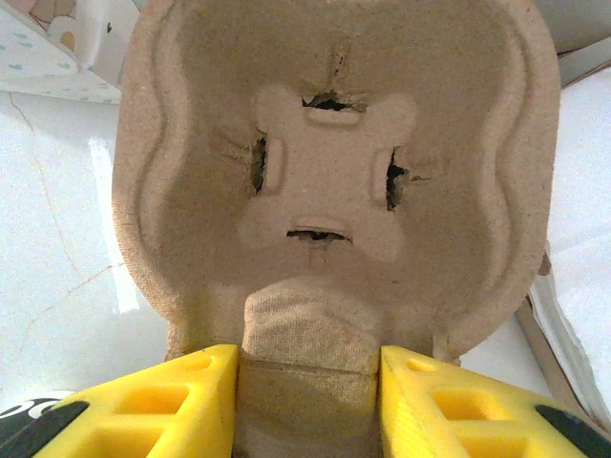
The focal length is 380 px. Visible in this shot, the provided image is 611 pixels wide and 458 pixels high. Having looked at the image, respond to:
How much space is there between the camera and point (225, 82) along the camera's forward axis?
0.104 metres

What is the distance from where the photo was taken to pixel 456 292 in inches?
3.67

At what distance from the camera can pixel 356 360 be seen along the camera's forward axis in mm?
84

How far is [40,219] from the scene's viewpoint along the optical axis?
0.186 metres

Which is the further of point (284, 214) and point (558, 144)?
point (558, 144)

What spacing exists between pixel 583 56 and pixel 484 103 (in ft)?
0.303

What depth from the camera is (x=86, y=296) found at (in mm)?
188

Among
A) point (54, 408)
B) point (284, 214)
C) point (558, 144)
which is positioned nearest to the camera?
point (54, 408)

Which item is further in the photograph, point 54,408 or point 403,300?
point 403,300

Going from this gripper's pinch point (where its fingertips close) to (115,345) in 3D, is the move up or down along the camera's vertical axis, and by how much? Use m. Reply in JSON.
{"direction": "down", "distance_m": 0.026}

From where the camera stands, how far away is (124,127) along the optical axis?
84 mm

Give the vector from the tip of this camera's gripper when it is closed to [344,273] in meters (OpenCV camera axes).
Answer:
(0.010, -0.021, 0.011)

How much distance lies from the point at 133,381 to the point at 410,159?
3.72 inches

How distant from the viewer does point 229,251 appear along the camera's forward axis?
107 millimetres

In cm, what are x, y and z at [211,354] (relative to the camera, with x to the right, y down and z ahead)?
(-2.0, 2.8, 8.3)

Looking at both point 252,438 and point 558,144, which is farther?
point 558,144

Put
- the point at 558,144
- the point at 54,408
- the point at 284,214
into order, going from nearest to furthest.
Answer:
1. the point at 54,408
2. the point at 284,214
3. the point at 558,144

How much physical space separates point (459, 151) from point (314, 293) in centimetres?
5.4

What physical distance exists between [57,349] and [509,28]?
228 mm

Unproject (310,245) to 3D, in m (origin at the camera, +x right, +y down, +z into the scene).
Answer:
(0.002, 0.005, 0.116)

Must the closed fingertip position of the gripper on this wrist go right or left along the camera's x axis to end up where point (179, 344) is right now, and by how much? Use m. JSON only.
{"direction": "left", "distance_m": 0.031}

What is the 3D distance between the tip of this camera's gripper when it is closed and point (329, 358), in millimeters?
12

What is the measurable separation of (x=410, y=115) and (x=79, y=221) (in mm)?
164

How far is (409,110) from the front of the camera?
11.7 cm

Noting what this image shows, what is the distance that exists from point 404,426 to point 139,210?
7.1cm

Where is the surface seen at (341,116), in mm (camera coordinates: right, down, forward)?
(12, -36, 122)

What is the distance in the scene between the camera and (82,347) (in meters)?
0.189
